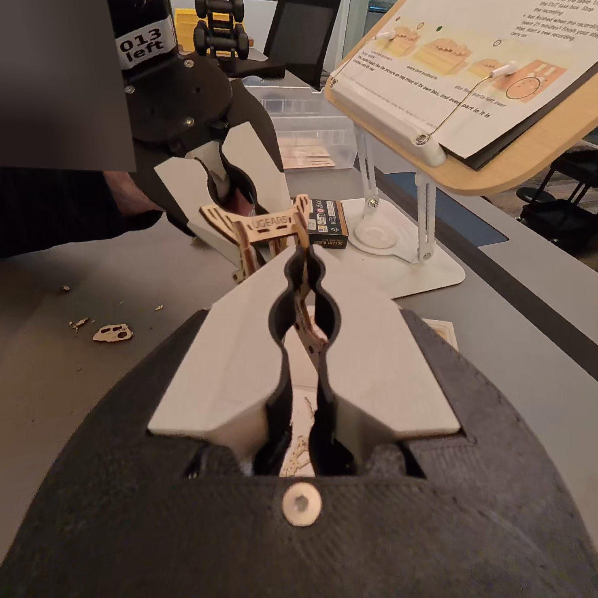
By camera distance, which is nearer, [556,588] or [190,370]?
[556,588]

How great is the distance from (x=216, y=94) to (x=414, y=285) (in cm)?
30.0

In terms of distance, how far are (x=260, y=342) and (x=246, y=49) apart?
1313 mm

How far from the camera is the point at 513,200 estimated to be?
213.5 centimetres

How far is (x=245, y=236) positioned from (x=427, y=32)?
364 millimetres

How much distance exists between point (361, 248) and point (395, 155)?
40.3 centimetres

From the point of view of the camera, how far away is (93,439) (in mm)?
64

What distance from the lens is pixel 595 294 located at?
1.374ft

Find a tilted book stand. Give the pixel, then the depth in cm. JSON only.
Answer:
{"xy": [506, 101], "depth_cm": 24.5}

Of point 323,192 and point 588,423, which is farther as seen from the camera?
point 323,192

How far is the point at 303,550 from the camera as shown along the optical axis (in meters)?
0.047

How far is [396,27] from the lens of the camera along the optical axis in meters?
0.378

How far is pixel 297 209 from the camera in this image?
6.36 inches

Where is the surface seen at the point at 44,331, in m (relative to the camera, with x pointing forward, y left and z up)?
(0.312, 0.236, -0.028)

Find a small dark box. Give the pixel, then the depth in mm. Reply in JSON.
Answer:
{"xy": [327, 222], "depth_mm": 435}

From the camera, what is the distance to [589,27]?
0.223 metres

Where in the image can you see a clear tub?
[308,126]

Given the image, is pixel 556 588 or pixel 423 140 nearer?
pixel 556 588

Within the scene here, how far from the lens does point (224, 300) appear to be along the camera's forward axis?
0.325 ft

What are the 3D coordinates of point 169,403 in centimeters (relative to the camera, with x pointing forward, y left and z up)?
(7.1, 2.7, -2.1)
